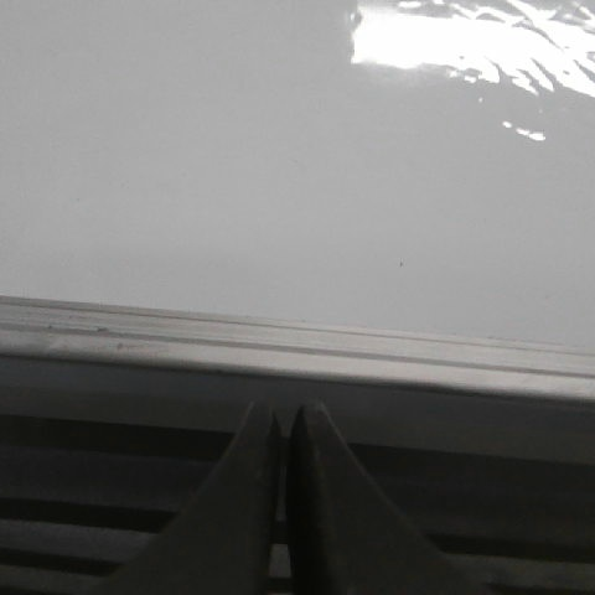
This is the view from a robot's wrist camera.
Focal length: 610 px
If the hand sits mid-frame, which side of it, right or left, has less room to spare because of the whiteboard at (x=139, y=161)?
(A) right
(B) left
(B)
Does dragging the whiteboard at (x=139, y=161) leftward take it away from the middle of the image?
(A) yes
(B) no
(A)
